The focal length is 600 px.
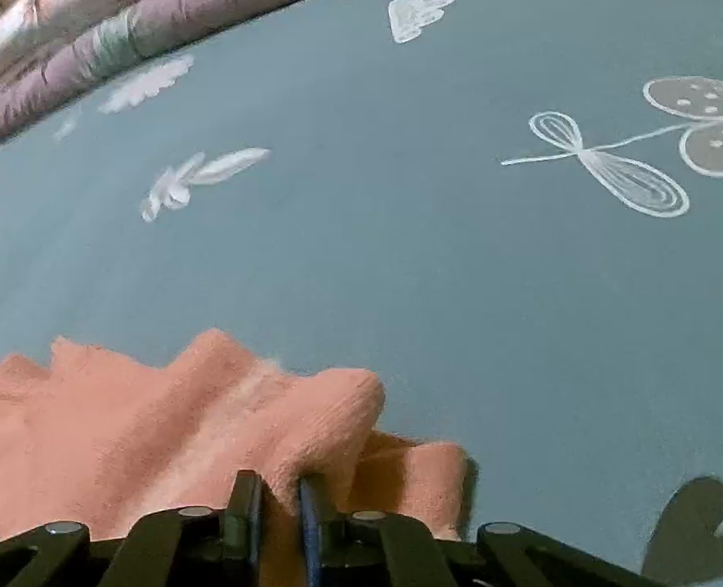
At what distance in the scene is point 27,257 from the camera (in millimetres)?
468

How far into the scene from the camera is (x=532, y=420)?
0.647 feet

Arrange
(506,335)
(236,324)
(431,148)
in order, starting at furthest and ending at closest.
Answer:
(431,148), (236,324), (506,335)

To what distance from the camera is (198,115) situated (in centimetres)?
55.1

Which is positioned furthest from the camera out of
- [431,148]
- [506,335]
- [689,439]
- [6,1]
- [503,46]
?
[6,1]

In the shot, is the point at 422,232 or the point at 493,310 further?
the point at 422,232

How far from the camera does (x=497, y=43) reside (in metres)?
0.43

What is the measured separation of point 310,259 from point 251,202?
0.295 feet

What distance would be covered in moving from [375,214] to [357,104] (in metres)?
0.15

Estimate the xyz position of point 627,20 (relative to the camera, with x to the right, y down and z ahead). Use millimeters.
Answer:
(203, -205, 395)

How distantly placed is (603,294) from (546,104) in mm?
161

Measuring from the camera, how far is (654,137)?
0.933 ft

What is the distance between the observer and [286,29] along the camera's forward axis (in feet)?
2.18

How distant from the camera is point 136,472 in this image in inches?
6.48

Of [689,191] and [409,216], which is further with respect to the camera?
[409,216]

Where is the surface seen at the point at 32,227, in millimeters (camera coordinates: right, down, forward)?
(-309, -69, 518)

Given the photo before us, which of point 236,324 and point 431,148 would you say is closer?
point 236,324

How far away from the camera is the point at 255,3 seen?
2.545 ft

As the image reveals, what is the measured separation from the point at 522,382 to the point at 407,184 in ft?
0.50

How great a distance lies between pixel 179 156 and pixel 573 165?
32.8 cm

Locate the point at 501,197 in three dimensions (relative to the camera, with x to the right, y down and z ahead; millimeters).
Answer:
(68, -47, 291)

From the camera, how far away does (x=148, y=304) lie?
1.100 ft

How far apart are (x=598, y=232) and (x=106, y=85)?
32.63 inches
